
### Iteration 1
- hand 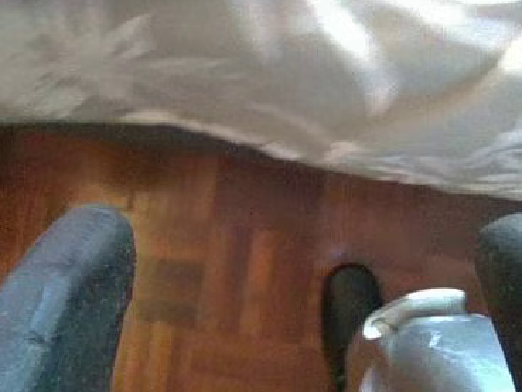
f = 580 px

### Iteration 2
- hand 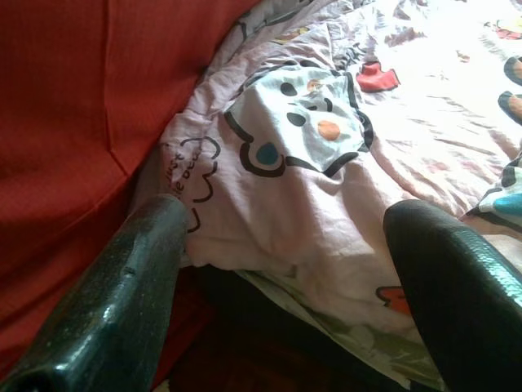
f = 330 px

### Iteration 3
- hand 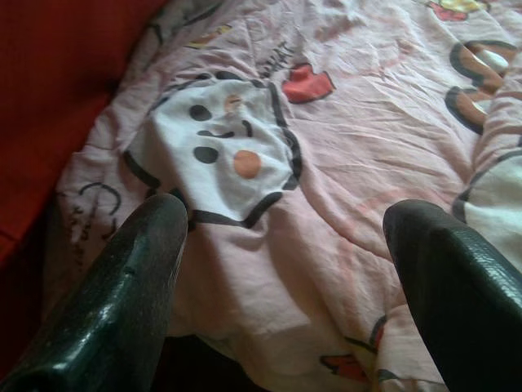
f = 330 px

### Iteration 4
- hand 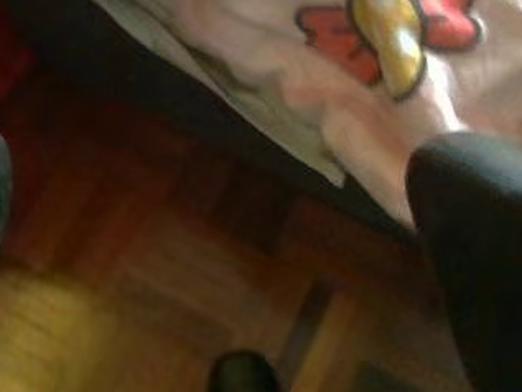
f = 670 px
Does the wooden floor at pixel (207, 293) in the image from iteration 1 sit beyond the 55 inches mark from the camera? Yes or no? No.
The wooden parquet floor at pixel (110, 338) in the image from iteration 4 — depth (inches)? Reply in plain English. The depth of the wooden parquet floor at pixel (110, 338) in the image from iteration 4 is 26.7 inches.
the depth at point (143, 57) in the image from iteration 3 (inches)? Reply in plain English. The depth of point (143, 57) in the image from iteration 3 is 19.6 inches.
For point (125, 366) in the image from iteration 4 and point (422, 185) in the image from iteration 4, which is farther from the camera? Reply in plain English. Between point (125, 366) in the image from iteration 4 and point (422, 185) in the image from iteration 4, the greater distance from the camera belongs to point (125, 366) in the image from iteration 4.
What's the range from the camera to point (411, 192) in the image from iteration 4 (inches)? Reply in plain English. Along the camera's viewing axis, point (411, 192) in the image from iteration 4 is 4.3 inches out.
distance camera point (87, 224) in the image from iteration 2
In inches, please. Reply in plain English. From the lens, point (87, 224) in the image from iteration 2 is about 15.0 inches away.
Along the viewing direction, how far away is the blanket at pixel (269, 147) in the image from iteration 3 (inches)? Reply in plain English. Relative to the camera, the blanket at pixel (269, 147) in the image from iteration 3 sits at a depth of 12.4 inches.
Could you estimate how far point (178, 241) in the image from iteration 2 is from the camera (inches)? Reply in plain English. The distance from the camera to point (178, 241) in the image from iteration 2 is 3.6 inches.
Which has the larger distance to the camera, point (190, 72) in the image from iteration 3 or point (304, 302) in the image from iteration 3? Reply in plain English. Depth comparison of point (190, 72) in the image from iteration 3 and point (304, 302) in the image from iteration 3: the farther is point (190, 72) in the image from iteration 3.
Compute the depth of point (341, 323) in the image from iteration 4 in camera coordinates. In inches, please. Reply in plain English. Point (341, 323) in the image from iteration 4 appears at a camera distance of 27.6 inches.
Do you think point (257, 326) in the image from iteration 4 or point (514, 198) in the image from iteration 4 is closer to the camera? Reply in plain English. Comparing point (257, 326) in the image from iteration 4 and point (514, 198) in the image from iteration 4, the smaller distance from the camera belongs to point (514, 198) in the image from iteration 4.
